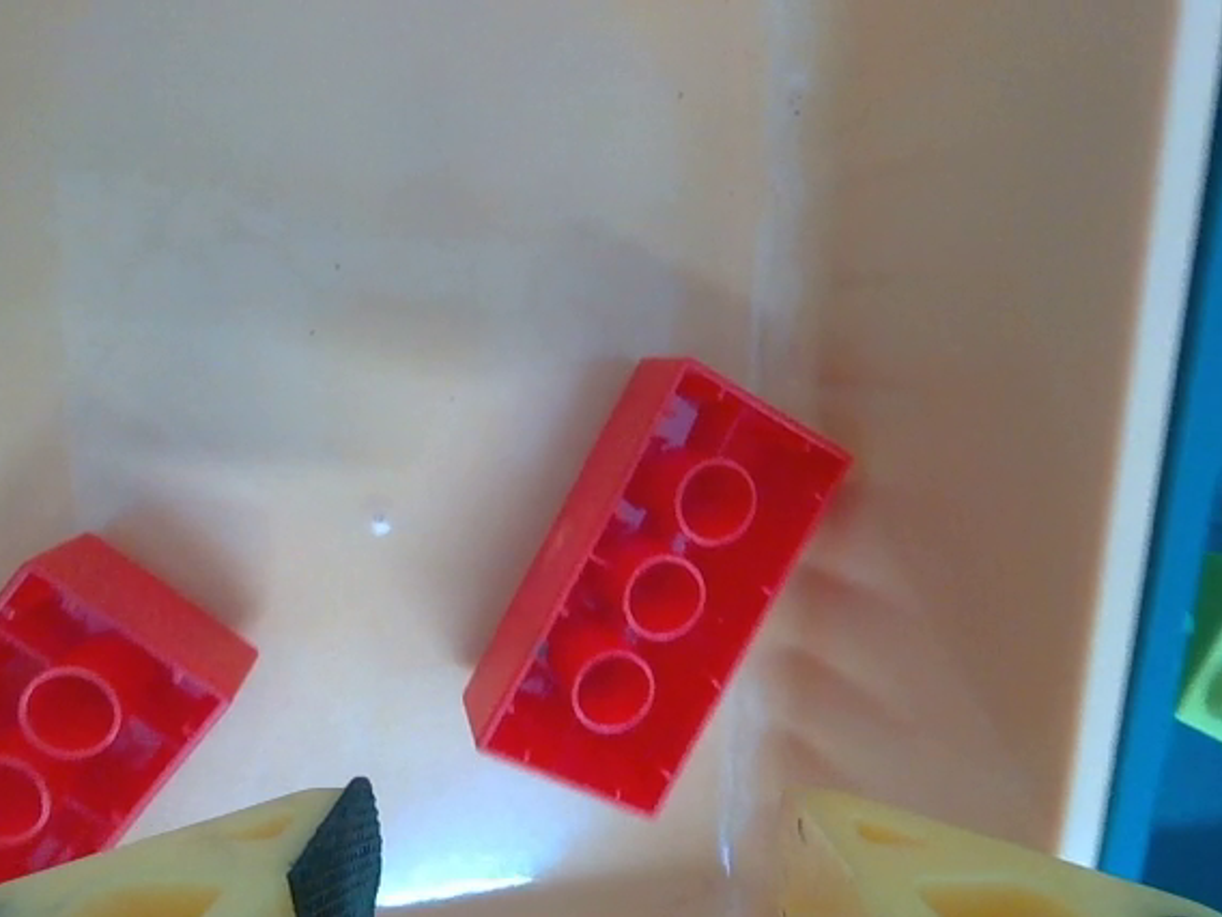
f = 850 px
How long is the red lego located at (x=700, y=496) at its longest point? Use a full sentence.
The overall length of the red lego located at (x=700, y=496) works out to 0.063 m.
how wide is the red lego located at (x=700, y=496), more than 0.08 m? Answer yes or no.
No.
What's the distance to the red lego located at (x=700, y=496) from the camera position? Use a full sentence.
The camera depth at the red lego located at (x=700, y=496) is 0.125 m.
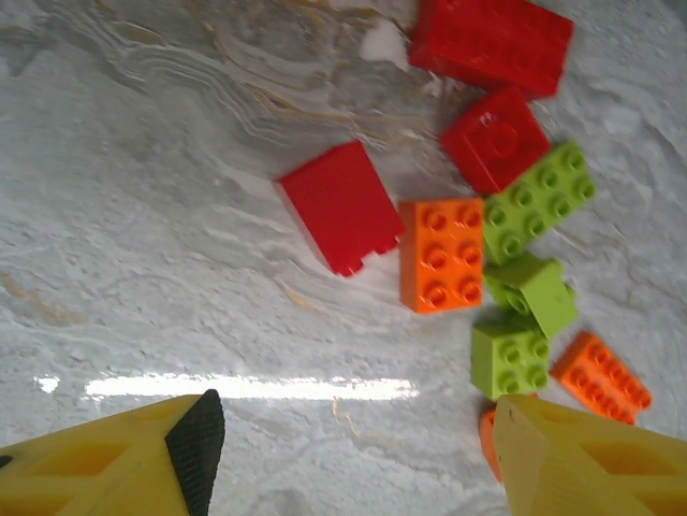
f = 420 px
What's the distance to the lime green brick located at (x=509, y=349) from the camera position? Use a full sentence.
The camera depth at the lime green brick located at (x=509, y=349) is 0.193 m.
